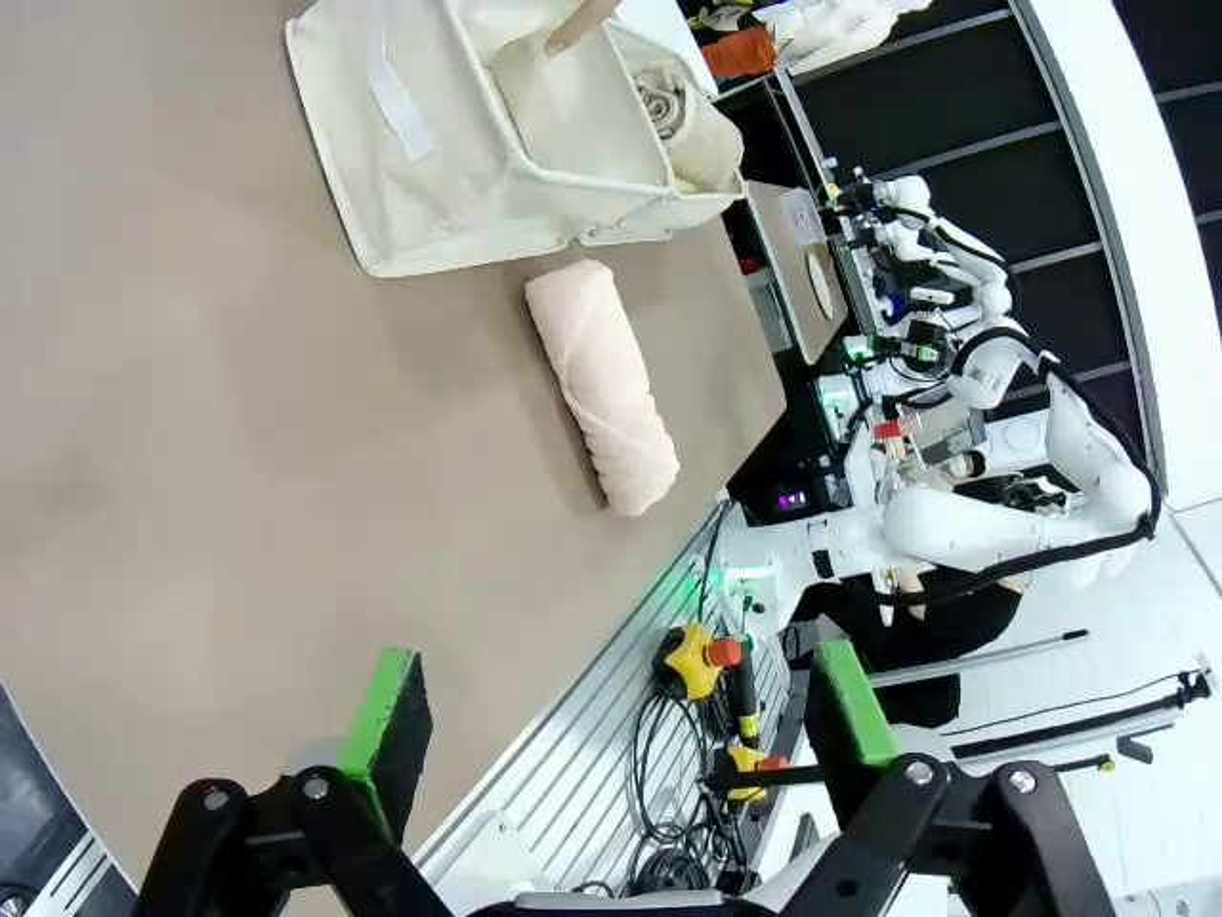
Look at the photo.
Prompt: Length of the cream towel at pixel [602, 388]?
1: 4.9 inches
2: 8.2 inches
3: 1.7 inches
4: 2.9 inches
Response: 2: 8.2 inches

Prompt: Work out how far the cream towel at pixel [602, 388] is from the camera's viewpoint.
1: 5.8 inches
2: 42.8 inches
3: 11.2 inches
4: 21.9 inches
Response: 4: 21.9 inches

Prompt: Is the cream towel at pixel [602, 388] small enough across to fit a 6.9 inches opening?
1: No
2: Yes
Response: 2: Yes

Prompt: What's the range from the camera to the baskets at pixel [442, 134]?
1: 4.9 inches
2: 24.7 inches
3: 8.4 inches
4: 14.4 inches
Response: 4: 14.4 inches

